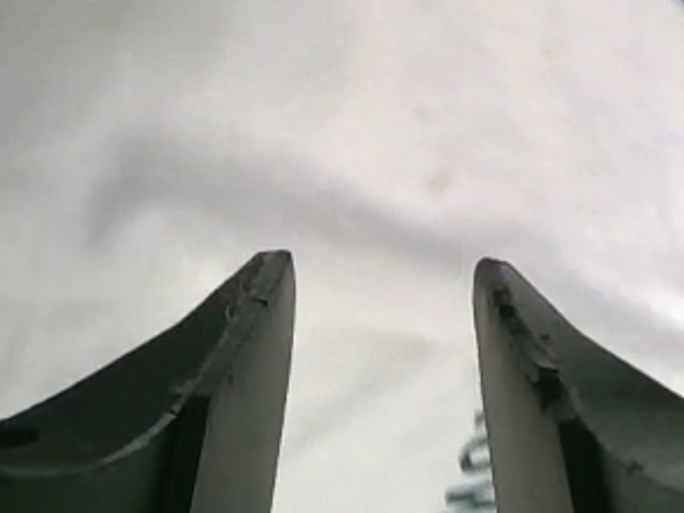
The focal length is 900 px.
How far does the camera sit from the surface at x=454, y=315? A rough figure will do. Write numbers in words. Two hundred seventy-six millimetres
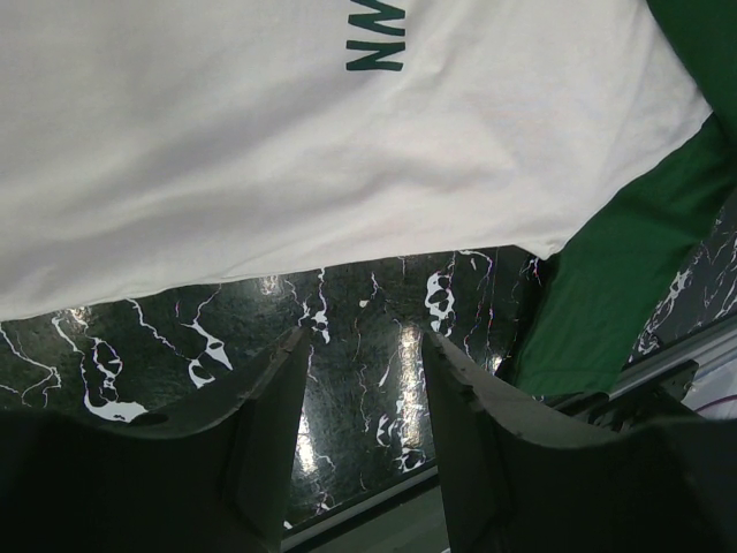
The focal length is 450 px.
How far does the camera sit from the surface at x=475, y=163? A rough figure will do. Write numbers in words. Two hundred eighty-three millimetres
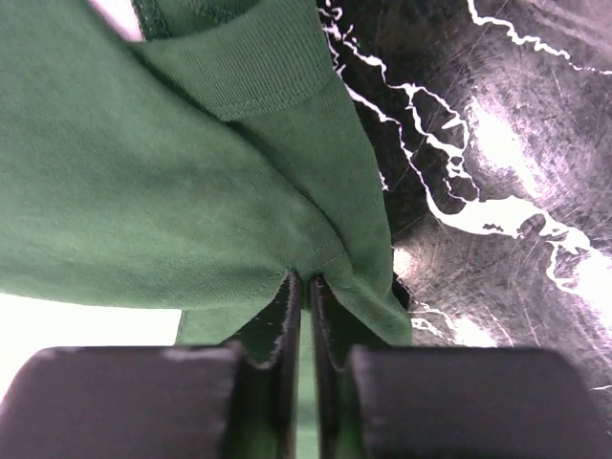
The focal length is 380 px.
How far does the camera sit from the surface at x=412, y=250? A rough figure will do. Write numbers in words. One hundred thirty-six millimetres
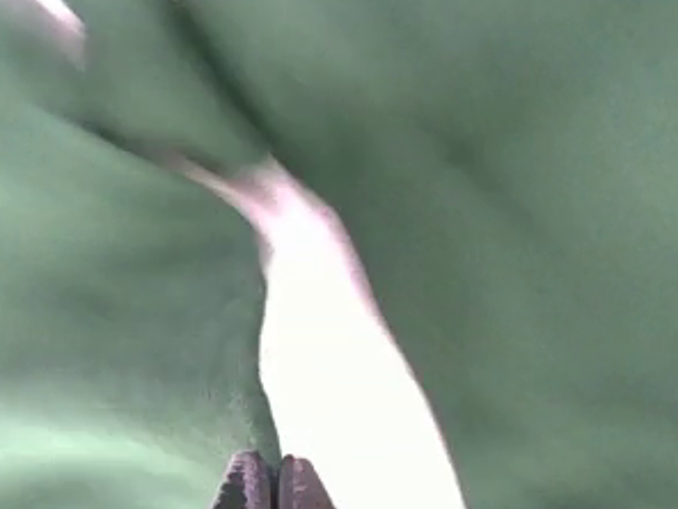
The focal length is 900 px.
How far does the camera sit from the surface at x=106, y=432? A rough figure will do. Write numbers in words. Two hundred eighty-five millimetres
